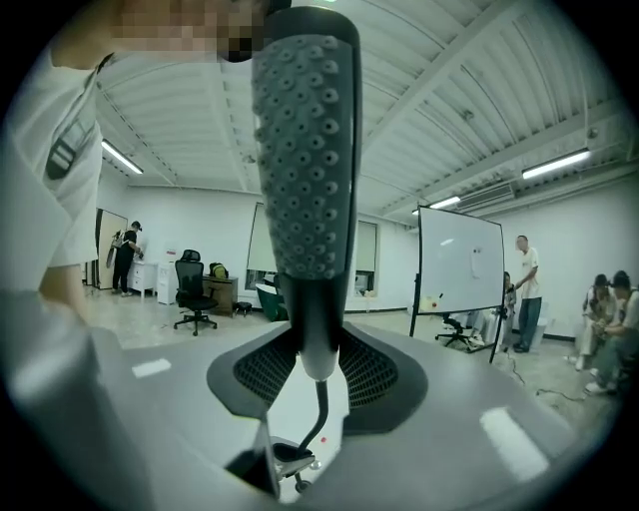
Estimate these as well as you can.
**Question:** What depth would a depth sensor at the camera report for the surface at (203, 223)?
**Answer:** Its depth is about 3.02 meters.

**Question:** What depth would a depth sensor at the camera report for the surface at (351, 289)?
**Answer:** Its depth is about 3.76 meters.

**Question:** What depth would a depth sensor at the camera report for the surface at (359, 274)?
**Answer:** Its depth is about 4.17 meters.

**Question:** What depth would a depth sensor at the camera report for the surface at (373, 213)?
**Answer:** Its depth is about 3.91 meters.

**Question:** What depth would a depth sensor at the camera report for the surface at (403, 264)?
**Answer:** Its depth is about 4.16 meters.

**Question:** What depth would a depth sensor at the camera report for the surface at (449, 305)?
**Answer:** Its depth is about 0.98 meters.

